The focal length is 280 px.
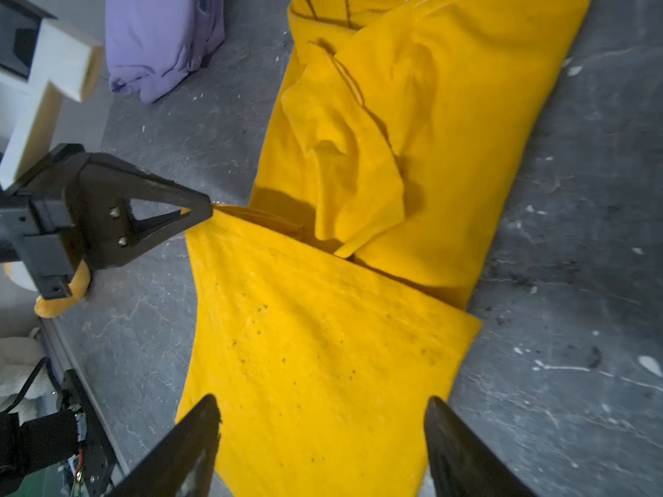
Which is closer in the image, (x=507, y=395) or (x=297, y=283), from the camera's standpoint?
(x=507, y=395)

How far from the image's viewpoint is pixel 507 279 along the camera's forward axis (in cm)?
16.6

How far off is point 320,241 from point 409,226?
74 mm

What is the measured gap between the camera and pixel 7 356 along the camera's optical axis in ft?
1.633

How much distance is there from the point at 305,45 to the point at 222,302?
21.6 centimetres

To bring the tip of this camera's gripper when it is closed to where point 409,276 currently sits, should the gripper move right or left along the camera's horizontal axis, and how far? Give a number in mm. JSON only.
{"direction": "right", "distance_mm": 49}

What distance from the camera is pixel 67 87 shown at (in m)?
0.145

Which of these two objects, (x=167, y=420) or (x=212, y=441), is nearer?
(x=212, y=441)

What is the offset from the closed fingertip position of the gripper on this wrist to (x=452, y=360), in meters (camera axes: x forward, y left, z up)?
(0.068, -0.071, -0.010)

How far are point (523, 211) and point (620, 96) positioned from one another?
68 millimetres

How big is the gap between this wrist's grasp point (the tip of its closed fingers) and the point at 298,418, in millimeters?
138

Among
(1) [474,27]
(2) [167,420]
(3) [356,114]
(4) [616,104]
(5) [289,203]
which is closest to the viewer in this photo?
(4) [616,104]

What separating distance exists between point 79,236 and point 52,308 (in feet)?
1.193

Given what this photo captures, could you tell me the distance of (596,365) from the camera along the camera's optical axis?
14.2cm

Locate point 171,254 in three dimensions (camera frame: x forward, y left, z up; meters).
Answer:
(0.347, 0.201, -0.007)

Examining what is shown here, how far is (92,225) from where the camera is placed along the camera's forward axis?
0.177 m

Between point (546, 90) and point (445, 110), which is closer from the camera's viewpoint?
point (546, 90)

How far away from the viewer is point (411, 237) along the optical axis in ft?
0.580

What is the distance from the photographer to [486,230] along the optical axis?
0.539ft

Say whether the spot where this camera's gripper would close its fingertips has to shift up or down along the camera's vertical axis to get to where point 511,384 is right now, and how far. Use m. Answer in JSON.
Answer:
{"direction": "down", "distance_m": 0.021}

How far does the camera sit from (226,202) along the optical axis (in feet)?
0.993

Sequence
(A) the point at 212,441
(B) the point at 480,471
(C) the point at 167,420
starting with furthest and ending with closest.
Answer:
(C) the point at 167,420
(A) the point at 212,441
(B) the point at 480,471

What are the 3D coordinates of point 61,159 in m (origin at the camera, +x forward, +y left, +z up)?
(0.175, 0.173, 0.053)

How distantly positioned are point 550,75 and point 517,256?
0.092 meters

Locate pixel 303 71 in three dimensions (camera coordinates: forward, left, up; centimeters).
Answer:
(24.8, 2.5, 14.7)

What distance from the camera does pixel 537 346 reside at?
0.509 ft

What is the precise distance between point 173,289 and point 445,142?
32.8cm
